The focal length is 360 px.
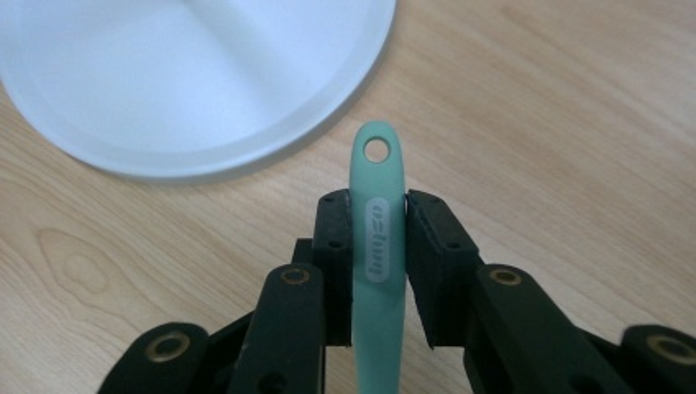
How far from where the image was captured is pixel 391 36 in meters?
0.184

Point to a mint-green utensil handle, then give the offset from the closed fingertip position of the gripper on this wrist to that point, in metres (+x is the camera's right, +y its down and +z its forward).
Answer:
(378, 238), offset (0.000, 0.005, -0.010)

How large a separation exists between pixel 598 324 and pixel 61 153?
0.258 meters

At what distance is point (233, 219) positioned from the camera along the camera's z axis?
0.537ft

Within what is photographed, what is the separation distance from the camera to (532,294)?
6.5cm

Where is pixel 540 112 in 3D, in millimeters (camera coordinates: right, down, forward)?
(93, -40, 170)

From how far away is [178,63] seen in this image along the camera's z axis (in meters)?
0.172

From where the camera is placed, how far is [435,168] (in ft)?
0.545

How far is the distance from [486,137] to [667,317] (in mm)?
105

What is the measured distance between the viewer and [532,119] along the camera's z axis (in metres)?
0.170

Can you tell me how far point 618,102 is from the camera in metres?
0.170

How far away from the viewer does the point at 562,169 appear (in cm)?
16.3

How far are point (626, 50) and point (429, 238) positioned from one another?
17.4 cm

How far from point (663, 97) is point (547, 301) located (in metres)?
0.170

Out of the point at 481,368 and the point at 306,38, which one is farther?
the point at 306,38

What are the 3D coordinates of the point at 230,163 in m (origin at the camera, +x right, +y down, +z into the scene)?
(-0.052, -0.015, 0.159)

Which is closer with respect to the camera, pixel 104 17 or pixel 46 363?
pixel 46 363

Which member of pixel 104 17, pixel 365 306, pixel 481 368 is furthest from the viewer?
pixel 104 17
